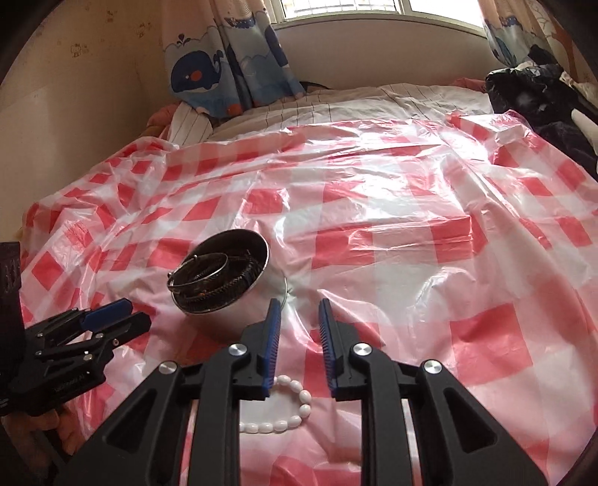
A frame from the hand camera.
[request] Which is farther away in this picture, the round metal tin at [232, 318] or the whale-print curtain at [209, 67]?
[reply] The whale-print curtain
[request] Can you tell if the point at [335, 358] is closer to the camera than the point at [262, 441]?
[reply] Yes
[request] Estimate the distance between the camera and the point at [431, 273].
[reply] 6.6 inches
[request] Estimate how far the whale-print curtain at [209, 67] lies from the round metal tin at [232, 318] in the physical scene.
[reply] 40.4 inches
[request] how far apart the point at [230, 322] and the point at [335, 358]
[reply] 4.4 inches
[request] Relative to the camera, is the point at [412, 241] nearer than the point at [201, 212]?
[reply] Yes
